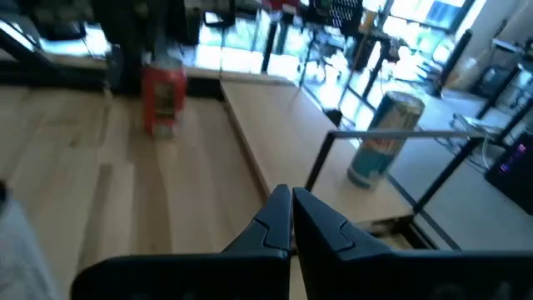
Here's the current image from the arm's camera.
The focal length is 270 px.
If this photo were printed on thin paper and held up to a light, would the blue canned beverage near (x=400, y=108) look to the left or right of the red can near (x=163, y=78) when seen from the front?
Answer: right
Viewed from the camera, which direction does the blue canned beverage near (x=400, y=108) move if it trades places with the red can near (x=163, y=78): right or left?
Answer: left
